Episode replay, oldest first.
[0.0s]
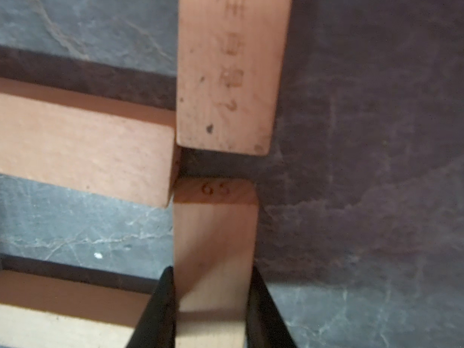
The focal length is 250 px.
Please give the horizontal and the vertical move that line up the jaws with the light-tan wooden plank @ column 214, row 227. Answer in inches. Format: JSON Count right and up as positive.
{"right_in": 0.1, "up_in": 1.3}
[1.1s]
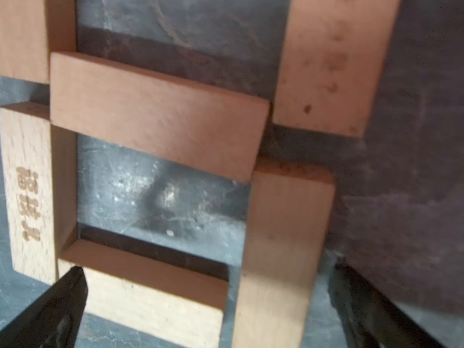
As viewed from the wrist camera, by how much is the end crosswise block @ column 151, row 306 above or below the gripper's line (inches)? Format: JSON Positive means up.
{"up_in": -0.7}
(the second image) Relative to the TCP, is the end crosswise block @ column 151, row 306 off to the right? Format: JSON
{"estimate": false}
